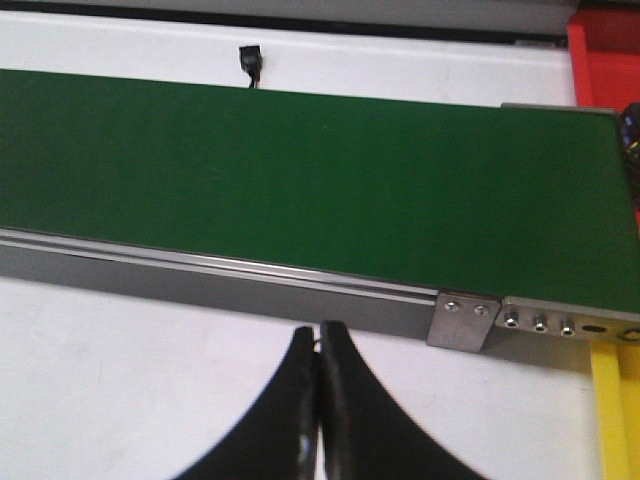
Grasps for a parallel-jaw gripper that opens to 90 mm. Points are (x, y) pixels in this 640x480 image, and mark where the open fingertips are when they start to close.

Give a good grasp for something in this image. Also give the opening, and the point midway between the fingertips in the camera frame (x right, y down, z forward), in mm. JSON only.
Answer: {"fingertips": [[231, 67], [272, 61]], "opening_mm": 42, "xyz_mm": [-66, -167, 504]}

